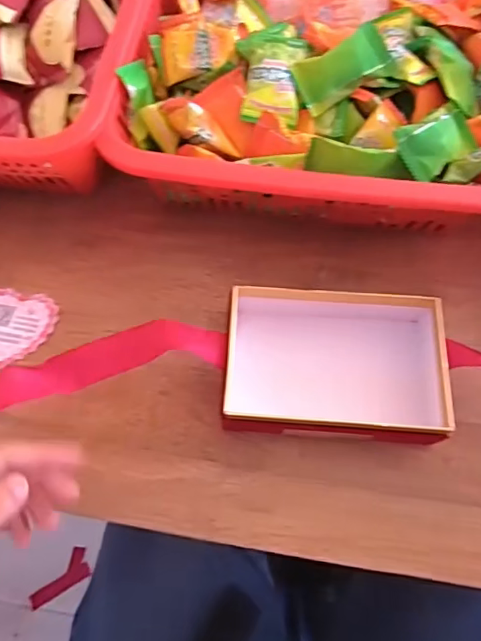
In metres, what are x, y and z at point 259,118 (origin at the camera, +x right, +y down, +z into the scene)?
(0.013, -0.134, 0.337)

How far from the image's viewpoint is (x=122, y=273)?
40.8 cm

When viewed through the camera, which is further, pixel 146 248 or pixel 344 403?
pixel 146 248

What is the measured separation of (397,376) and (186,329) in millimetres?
152

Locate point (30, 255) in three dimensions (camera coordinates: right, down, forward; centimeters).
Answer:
(-16.8, -5.2, 41.2)

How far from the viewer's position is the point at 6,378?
1.048 feet

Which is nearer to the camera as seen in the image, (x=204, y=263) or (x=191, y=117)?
(x=191, y=117)

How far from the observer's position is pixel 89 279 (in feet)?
1.331

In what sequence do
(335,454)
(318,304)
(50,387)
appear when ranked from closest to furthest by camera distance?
(50,387) < (335,454) < (318,304)

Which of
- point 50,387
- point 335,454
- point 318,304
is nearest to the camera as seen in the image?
point 50,387

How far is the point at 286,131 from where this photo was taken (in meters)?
0.336

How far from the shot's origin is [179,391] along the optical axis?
1.222 ft

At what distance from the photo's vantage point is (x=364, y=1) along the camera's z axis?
0.431 metres

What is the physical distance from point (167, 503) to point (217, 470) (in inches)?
1.47

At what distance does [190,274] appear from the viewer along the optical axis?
1.336ft

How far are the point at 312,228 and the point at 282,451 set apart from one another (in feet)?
0.557

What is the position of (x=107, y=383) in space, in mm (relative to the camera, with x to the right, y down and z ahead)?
(-93, 43, 372)

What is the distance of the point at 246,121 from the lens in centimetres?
33.9

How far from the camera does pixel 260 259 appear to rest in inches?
16.10

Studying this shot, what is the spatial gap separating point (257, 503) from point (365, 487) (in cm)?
6.9

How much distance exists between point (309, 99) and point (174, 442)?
0.249m

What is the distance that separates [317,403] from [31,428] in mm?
193

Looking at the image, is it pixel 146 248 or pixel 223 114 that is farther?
pixel 146 248
